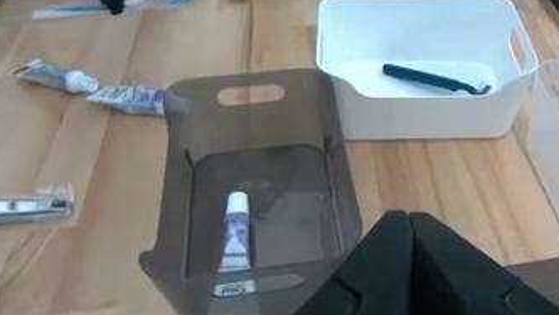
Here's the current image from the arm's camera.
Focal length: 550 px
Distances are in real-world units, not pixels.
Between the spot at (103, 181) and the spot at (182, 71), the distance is sixteen centimetres.
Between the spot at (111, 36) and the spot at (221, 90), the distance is twenty-seven centimetres.
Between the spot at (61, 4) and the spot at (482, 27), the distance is fifty-three centimetres.
